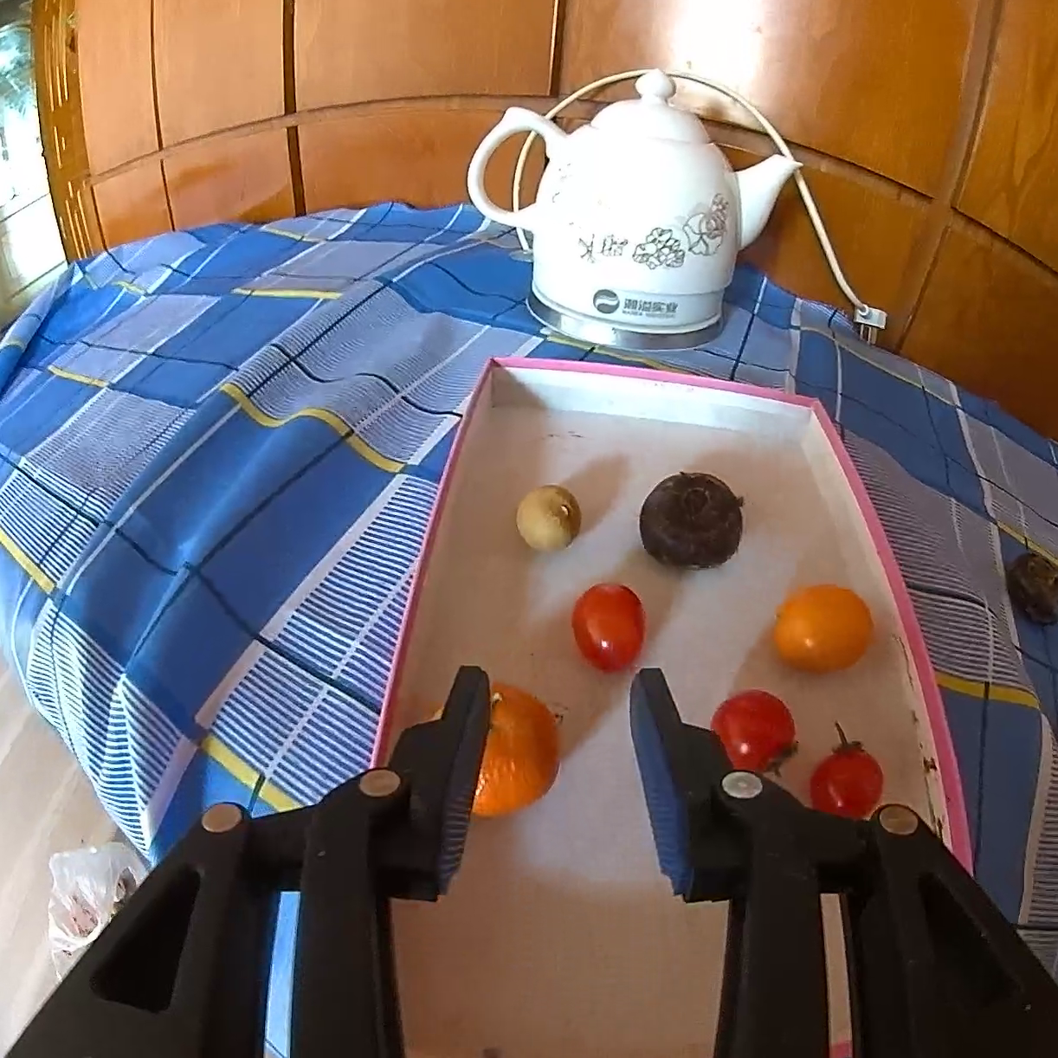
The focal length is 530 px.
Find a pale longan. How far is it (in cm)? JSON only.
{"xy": [547, 518], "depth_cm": 20.6}
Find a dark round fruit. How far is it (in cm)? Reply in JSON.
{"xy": [692, 518], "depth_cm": 20.9}
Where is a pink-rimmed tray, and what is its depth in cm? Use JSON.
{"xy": [856, 498], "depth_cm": 22.4}
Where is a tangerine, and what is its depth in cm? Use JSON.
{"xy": [512, 750], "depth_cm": 13.3}
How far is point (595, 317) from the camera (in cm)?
34.0
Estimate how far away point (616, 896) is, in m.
0.136
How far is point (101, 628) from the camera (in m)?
0.169
